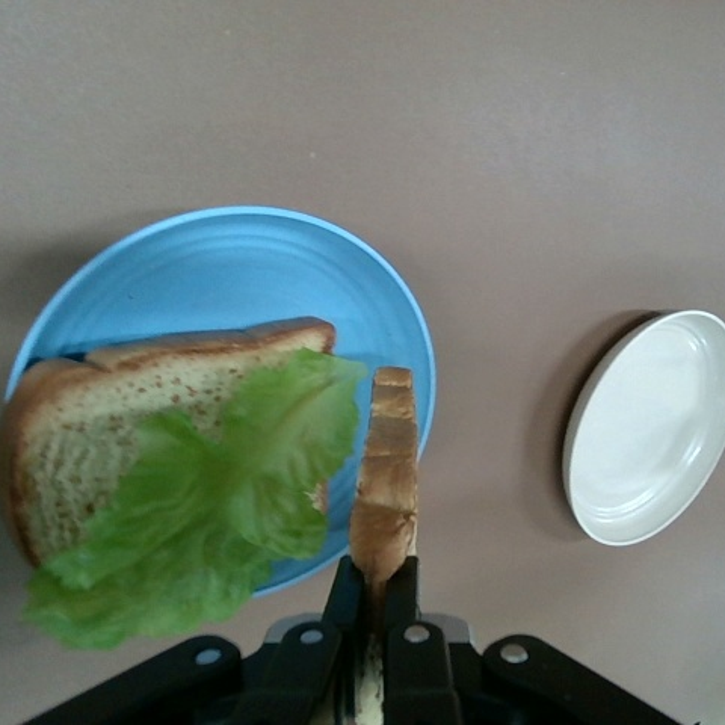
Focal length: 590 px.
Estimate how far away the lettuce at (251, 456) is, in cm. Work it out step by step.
Actual span ~ 15.0 cm
Opposite edges: (119, 642), (323, 355)
Span in the image = sqrt((323 - 119)**2 + (642 - 355)**2) = 352 px
Depth = focal length * actual span / span in the image = 590 * 15.0 / 352 = 25.1 cm
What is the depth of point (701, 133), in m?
0.414
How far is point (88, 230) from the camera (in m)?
0.241
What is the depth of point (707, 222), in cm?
44.7
